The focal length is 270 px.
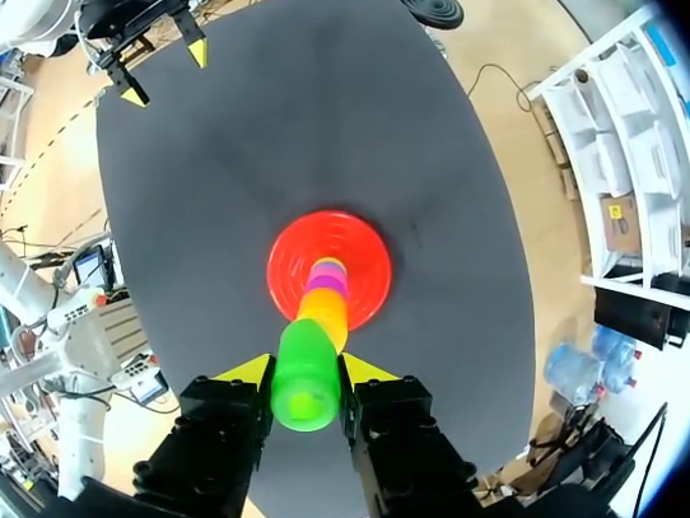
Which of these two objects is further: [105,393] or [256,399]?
[105,393]

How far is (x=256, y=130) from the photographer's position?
0.360 meters

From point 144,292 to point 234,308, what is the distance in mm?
182

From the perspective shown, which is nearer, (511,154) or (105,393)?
(105,393)

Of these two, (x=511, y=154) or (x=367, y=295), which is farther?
(x=511, y=154)

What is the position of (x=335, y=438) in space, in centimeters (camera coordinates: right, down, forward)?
(-0.8, 31.5, 39.8)

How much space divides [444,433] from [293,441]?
0.926ft

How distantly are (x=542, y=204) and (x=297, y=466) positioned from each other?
1573 millimetres

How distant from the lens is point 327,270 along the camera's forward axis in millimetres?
301

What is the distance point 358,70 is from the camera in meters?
0.356

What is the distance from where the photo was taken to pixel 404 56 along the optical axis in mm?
354

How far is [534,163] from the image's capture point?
1.147 metres

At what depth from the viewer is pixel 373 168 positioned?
0.370 metres

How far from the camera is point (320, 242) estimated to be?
355mm

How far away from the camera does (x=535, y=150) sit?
113.9 centimetres

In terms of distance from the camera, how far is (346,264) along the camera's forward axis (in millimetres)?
358

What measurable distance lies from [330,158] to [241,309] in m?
0.260

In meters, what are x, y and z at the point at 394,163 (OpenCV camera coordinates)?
(0.073, -0.138, 0.370)

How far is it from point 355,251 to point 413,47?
0.375m

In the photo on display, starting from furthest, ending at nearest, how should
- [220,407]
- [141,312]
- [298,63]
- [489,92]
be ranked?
[489,92], [141,312], [298,63], [220,407]

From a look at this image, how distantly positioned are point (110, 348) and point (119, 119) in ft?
1.719

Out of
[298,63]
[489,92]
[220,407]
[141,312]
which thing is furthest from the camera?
[489,92]

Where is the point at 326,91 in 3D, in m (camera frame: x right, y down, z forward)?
(-0.022, -0.260, 0.358)
